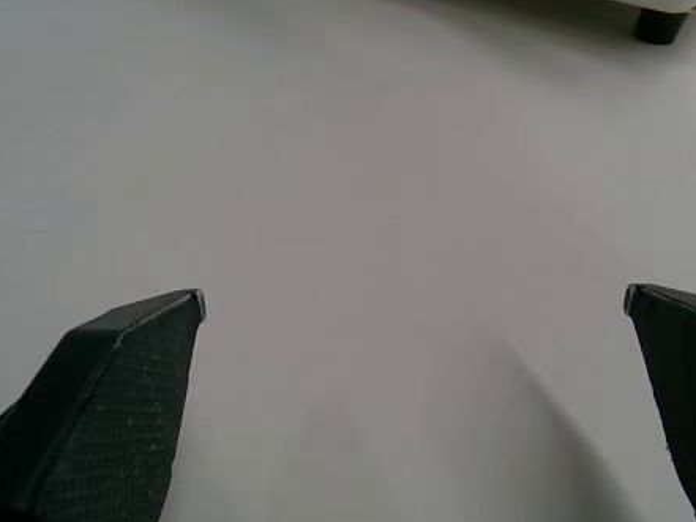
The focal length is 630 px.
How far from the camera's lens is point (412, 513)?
10.8cm

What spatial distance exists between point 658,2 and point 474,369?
0.591 feet

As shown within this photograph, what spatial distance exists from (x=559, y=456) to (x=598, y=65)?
0.18m

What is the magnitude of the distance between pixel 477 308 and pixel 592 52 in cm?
16.2

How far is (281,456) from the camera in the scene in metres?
0.12

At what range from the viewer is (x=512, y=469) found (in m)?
0.11

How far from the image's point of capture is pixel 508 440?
0.388 feet

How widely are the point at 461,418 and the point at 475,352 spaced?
18 mm

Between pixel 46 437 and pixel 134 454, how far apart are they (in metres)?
0.01

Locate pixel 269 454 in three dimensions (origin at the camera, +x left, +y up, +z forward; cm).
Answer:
(1.5, -3.7, 11.8)

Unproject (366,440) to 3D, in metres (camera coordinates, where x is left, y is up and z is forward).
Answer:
(-0.004, -0.035, 0.120)

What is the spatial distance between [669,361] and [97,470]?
76 millimetres

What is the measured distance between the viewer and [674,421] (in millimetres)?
85

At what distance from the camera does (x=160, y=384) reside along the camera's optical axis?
0.09m

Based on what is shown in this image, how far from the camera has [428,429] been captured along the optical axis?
0.398 ft

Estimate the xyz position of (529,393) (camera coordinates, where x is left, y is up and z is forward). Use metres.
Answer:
(-0.038, -0.027, 0.126)

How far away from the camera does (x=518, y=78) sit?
240 millimetres

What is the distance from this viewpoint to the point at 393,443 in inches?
4.69
